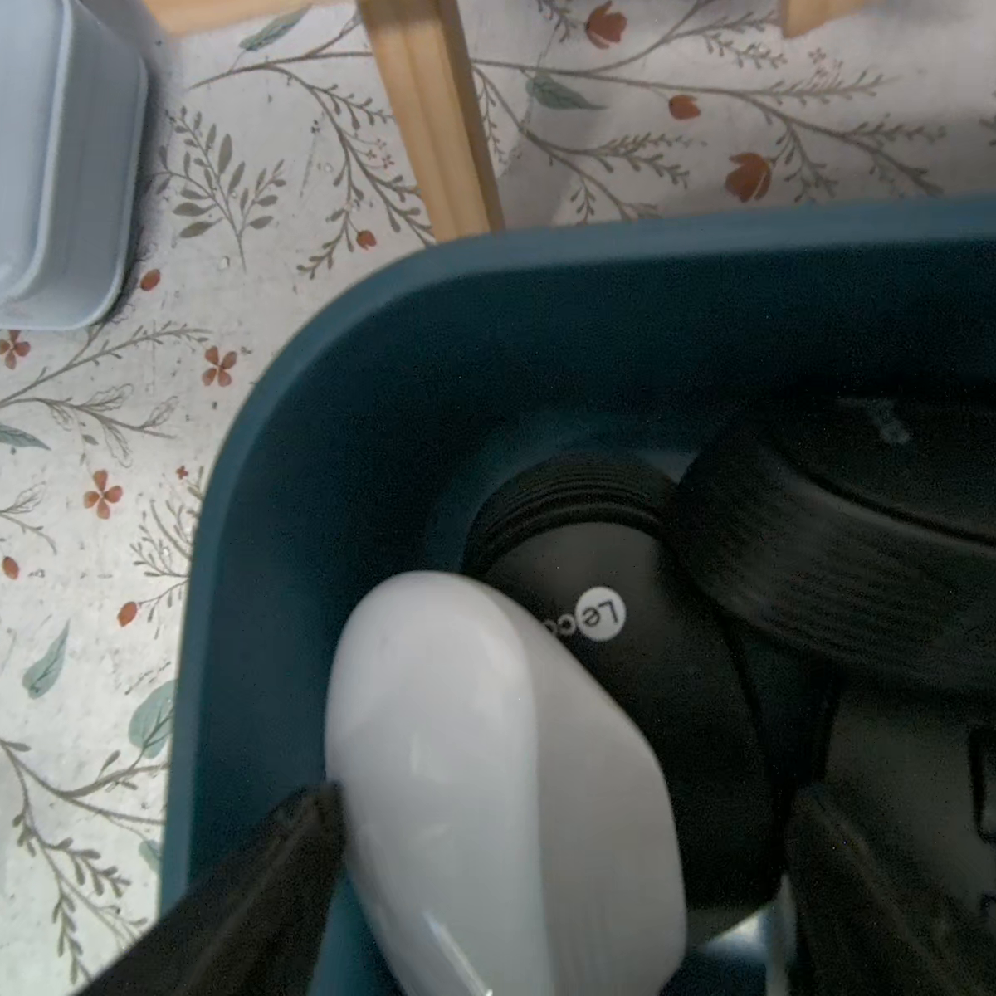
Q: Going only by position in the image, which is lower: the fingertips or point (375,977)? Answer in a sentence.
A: Point (375,977) is lower in the image.
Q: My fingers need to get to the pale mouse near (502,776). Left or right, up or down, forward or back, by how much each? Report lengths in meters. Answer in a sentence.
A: Along the gripper's own axes, the pale mouse near (502,776) is offset from the fingertips by 0.008 meters left, 0.018 meters up and 0.007 meters back.
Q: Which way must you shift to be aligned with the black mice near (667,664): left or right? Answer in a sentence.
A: Aligning the TCP with the black mice near (667,664) requires a shift to the right.
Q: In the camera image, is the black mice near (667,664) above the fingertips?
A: Yes.
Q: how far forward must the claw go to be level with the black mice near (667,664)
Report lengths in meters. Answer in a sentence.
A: The forward distance from the fingertips along the approach axis to the black mice near (667,664) is 0.018 meters.
